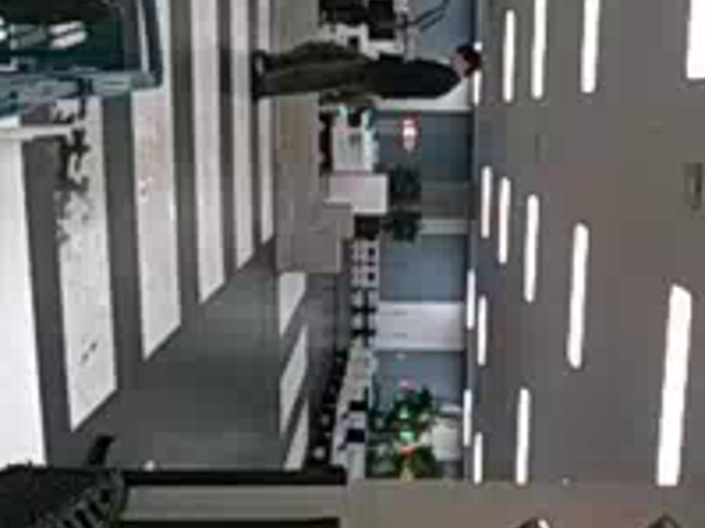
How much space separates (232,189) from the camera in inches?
196.34

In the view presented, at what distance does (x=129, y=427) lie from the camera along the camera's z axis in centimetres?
316.3

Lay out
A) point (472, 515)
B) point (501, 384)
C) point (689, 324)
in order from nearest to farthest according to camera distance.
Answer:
1. point (472, 515)
2. point (689, 324)
3. point (501, 384)

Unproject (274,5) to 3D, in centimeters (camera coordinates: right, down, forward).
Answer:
(-63.5, -215.0, 637.2)

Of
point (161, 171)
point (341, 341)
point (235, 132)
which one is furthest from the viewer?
point (341, 341)

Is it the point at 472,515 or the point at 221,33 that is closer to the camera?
the point at 472,515

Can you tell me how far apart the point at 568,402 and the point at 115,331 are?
194.46 inches

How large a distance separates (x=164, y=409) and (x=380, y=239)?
776.1cm

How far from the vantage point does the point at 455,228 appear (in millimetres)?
11046

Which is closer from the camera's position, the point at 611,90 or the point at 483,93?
the point at 611,90

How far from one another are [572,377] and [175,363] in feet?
13.701

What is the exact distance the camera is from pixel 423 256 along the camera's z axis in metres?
11.084

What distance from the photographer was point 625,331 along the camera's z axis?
528.1 centimetres

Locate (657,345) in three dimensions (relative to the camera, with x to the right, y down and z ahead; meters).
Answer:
(1.880, 0.502, 4.620)

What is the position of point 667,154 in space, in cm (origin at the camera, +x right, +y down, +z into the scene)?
(189.6, -66.2, 447.1)

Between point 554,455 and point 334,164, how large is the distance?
4328 millimetres

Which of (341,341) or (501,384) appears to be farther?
(341,341)

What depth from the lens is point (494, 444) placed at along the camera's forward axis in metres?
10.212

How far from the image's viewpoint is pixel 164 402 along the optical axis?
3618mm

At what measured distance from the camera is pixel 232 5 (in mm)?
4811

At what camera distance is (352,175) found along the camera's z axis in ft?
33.041

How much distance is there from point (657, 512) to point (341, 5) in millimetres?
7222

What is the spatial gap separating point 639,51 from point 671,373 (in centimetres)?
222.2
